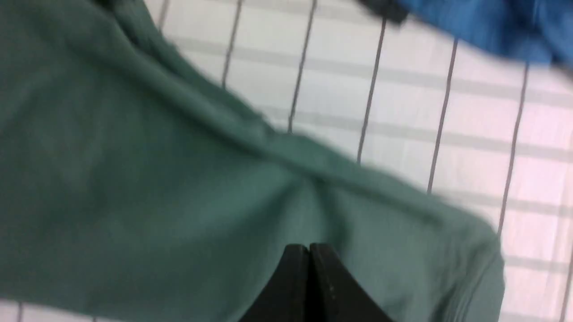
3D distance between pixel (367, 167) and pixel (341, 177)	1.9 cm
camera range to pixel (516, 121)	27.9 cm
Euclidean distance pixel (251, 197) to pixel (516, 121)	18.8 cm
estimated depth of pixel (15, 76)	27.4 cm
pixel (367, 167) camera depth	27.6 cm
